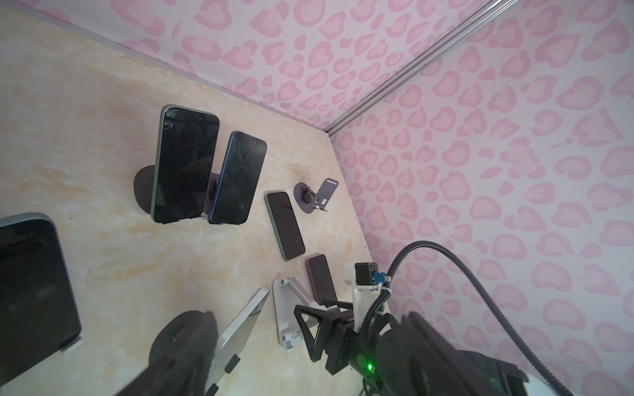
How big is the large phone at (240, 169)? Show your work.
Real span ~ 14.5 cm
Edges: (226, 223), (250, 135)
Span in the image = sqrt((250 - 226)**2 + (223 - 135)**2) = 91 px
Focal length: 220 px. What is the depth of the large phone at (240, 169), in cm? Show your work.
Depth = focal length * real span / span in the image = 220 * 14.5 / 91 = 35.1 cm
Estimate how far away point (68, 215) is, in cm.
25.9
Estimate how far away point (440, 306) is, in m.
0.709
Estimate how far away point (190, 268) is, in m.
0.334
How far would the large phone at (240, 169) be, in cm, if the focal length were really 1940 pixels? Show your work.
Depth = focal length * real span / span in the image = 1940 * 14.5 / 91 = 309.1 cm
